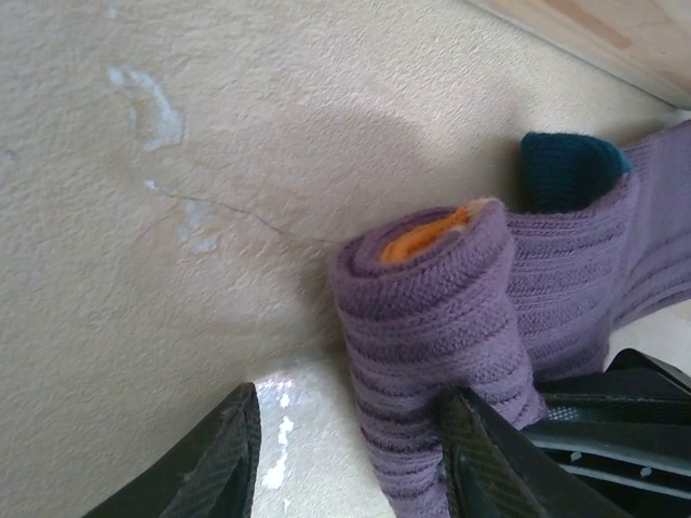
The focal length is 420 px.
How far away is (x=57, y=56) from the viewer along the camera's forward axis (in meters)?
0.066

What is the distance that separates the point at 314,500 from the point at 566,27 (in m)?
0.147

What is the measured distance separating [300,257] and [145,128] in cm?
4.1

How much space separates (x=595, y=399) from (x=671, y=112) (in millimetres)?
140

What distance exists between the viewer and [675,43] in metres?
0.118

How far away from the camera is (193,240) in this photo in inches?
3.29

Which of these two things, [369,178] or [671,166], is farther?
[671,166]

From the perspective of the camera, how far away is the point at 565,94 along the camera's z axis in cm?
13.9

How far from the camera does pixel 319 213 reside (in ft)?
0.320

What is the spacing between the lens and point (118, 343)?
8.0 cm

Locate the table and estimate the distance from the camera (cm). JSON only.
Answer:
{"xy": [259, 291], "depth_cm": 9.3}

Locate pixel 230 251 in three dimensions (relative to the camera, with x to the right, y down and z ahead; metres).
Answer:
(-0.023, -0.001, 0.088)

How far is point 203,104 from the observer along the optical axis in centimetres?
7.9

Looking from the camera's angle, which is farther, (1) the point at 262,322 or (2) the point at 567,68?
(2) the point at 567,68

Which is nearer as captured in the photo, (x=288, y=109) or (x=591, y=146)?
(x=288, y=109)

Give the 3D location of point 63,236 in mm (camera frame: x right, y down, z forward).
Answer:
(-48, -3, 72)

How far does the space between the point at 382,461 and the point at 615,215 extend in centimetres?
8.4

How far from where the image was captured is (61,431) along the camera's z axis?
0.253 ft
